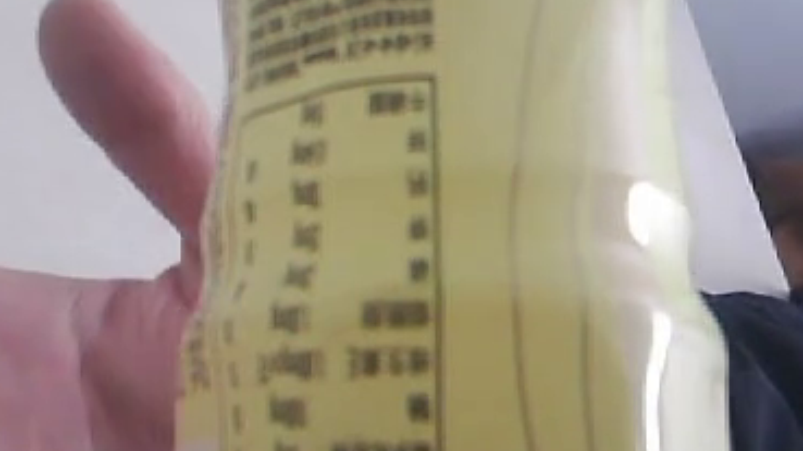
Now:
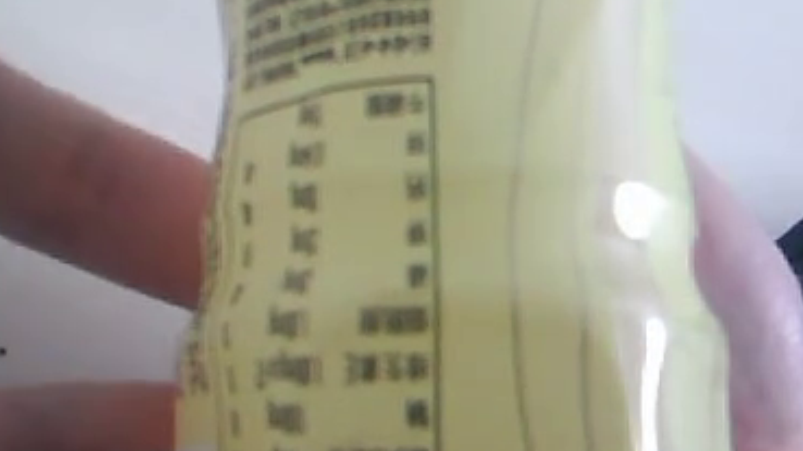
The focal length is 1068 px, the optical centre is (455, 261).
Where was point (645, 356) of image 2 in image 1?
moved
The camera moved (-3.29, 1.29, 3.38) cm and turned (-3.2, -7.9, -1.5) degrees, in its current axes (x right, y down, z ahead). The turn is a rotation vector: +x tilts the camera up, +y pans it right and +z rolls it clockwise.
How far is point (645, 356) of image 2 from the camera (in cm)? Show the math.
In image 1: it moved, so can't triangulate
Depth by eye ≈ 8.3 cm
